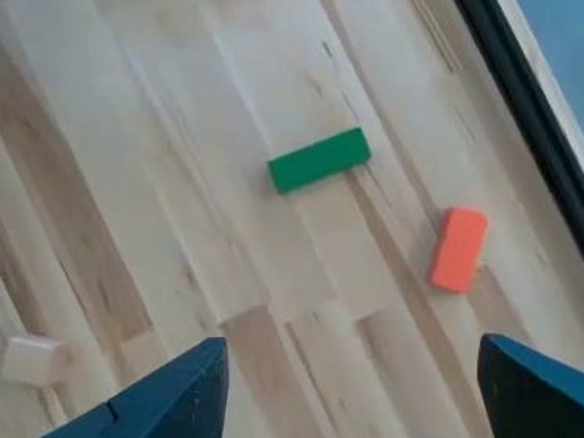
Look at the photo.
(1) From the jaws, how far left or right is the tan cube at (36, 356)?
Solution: 20.3 cm to the left.
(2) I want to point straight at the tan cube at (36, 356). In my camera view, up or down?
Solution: Down.
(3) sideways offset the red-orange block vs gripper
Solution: 10.2 cm to the right.
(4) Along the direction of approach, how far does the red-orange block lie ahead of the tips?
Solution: 27.0 cm.
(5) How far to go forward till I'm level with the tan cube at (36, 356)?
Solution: 21.4 cm.
